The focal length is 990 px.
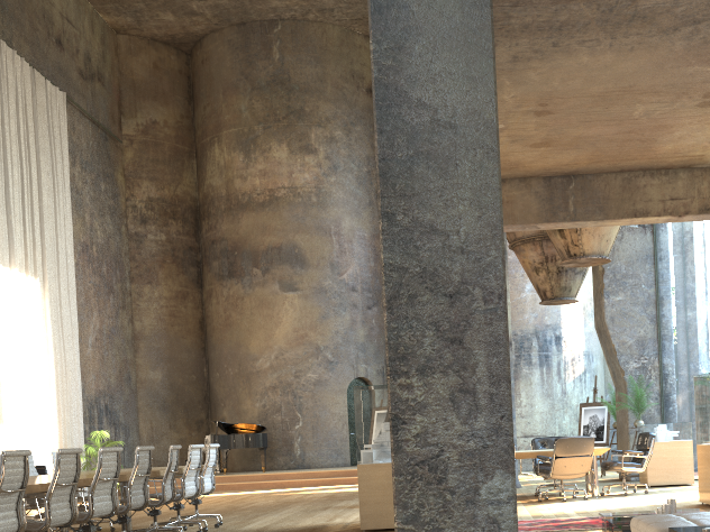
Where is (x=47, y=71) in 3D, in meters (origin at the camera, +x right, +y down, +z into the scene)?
(-6.34, -3.91, 22.39)

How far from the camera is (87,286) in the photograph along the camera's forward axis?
2308 centimetres

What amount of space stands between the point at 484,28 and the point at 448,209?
2.15 ft

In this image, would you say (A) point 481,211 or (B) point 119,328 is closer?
(A) point 481,211

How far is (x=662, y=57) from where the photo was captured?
26.3 feet

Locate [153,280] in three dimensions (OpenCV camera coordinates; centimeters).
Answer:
(-515, 42, 2629)

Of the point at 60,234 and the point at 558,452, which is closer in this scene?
the point at 558,452

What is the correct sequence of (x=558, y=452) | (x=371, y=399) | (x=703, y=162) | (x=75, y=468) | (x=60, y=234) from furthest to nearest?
(x=371, y=399) → (x=60, y=234) → (x=558, y=452) → (x=703, y=162) → (x=75, y=468)

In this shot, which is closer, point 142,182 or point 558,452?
point 558,452

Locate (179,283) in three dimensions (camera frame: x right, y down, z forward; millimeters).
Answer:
(-4578, 509, 26747)

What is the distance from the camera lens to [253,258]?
84.1 ft

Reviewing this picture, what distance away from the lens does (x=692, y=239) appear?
29.2m

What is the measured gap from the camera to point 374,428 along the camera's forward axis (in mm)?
51677

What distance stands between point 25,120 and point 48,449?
6.33 meters

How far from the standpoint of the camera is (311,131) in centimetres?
2607

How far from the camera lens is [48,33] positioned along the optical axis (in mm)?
22705

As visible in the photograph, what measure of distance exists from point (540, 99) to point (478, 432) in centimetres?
589

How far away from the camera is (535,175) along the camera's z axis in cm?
1137

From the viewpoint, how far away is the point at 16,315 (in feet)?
62.1

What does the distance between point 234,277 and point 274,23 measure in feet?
20.9

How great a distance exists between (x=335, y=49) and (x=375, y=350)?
7.65 meters

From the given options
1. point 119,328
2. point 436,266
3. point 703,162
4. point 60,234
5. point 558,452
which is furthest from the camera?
point 119,328

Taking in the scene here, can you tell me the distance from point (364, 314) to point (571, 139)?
16064 mm
